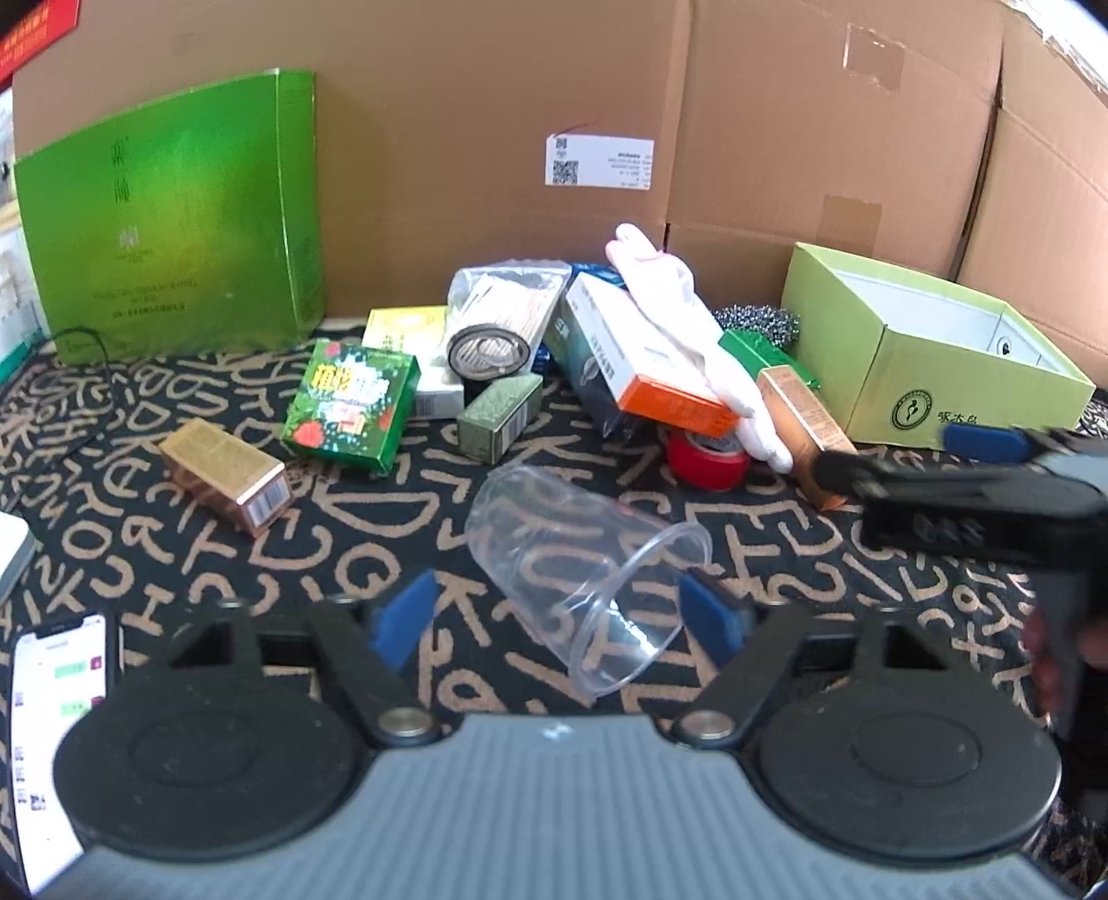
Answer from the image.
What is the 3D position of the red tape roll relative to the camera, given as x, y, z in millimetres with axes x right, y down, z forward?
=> (81, 7, 260)
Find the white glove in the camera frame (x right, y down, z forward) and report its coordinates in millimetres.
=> (59, -123, 334)
